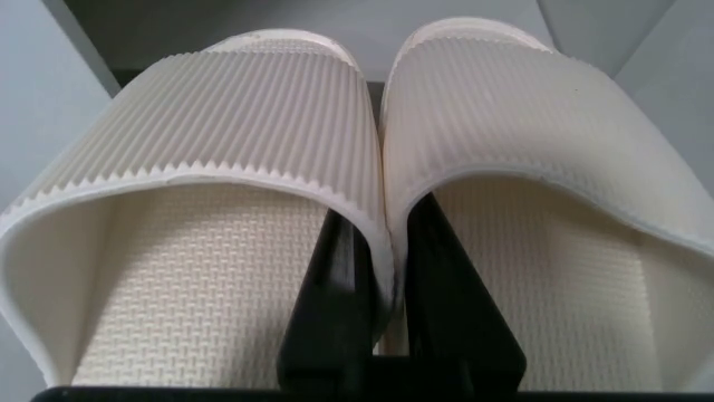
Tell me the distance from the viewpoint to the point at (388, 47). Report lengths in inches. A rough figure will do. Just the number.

10

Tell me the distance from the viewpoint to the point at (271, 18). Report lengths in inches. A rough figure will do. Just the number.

11

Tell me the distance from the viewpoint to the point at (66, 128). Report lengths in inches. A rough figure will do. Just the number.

9

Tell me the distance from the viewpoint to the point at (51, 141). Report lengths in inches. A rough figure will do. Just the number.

9

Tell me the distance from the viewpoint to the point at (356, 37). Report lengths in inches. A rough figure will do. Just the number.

10

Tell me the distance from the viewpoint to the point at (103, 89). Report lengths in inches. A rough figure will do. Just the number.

8

